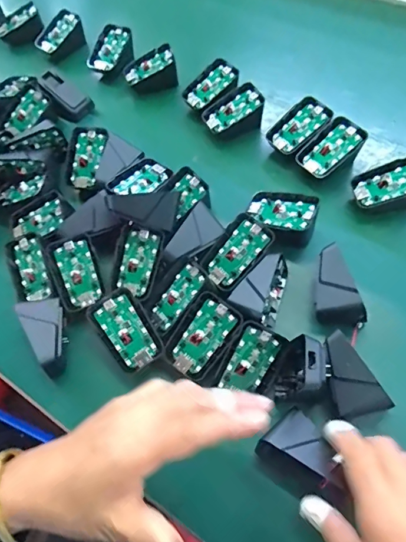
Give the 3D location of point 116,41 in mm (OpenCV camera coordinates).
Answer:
(-116, -308, 550)

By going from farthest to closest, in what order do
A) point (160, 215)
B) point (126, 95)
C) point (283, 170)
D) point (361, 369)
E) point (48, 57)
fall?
point (48, 57), point (126, 95), point (283, 170), point (160, 215), point (361, 369)

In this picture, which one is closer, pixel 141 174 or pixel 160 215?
pixel 160 215

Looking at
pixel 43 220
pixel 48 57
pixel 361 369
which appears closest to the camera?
pixel 361 369

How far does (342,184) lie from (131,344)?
0.284m

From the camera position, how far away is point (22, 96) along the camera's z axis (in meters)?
0.488

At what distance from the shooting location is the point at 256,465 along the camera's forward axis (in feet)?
1.104

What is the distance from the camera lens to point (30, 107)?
1.599ft

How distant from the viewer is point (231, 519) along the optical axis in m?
0.378

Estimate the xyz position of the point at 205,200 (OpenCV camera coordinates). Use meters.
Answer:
(0.003, -0.075, 0.432)

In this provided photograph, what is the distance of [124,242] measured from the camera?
1.293 feet

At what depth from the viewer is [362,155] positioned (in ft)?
1.510

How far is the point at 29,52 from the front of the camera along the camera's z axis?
599 millimetres

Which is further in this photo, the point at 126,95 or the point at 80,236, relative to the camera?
the point at 126,95

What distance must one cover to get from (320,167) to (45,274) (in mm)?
300

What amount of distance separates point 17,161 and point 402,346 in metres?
0.449

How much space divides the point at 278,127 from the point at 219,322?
0.244 m

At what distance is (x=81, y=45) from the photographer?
0.596m

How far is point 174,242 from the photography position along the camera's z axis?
0.377 m

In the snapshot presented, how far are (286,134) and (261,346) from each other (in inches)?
9.86

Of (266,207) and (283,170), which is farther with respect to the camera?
(283,170)

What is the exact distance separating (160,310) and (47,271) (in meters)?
0.117

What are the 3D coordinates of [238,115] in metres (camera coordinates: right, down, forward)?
(0.042, -0.179, 0.473)
